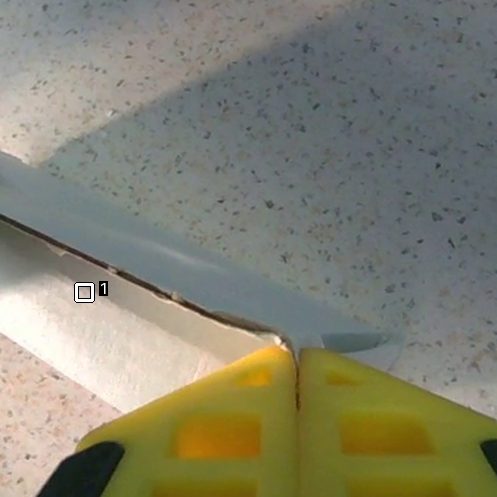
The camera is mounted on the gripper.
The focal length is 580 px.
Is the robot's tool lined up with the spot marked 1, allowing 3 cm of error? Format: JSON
{"value": false}
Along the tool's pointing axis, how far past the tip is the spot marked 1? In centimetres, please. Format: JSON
{"value_cm": 2.1}
